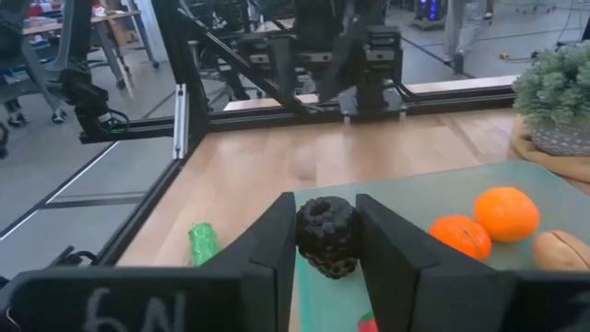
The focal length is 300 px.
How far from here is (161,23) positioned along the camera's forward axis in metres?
0.528

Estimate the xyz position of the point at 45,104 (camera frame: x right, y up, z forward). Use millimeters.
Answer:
(-3726, 882, 4426)

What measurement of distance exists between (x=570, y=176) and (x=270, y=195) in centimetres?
38.4

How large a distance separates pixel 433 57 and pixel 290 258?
4341mm

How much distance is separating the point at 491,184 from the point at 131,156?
2.784m

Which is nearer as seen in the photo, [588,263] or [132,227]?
[588,263]

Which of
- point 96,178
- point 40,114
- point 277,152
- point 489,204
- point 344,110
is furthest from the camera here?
point 40,114

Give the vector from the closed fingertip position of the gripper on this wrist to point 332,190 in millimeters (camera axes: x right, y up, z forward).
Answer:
(29, -9, 197)

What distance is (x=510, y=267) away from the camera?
0.276 m

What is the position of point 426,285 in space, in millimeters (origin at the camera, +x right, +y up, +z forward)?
(25, -23, 56)

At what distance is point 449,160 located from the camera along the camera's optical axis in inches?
17.42

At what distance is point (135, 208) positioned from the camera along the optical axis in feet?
1.389

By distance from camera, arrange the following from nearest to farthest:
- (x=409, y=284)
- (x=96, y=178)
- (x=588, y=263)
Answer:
(x=409, y=284) < (x=588, y=263) < (x=96, y=178)

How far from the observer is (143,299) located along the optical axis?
3.5 centimetres

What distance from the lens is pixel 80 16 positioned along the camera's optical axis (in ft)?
1.832

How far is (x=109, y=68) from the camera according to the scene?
422.1 cm

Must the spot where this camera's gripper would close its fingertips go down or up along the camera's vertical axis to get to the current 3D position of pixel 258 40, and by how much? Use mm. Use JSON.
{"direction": "up", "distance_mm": 169}

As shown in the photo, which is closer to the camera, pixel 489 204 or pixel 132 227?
pixel 489 204

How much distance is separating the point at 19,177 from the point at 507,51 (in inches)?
205.55

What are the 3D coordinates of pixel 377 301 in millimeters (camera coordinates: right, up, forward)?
(23, -38, 82)

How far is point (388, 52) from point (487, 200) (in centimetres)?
18.4

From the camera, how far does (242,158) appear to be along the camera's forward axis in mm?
525

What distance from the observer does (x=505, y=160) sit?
1.394ft

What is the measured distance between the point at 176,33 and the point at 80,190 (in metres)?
2.155

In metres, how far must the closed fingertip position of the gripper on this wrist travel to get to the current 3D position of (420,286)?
0.053

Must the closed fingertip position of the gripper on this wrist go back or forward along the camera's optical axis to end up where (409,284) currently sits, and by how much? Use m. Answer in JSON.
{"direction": "back", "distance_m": 0.047}

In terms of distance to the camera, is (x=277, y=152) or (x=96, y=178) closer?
(x=277, y=152)
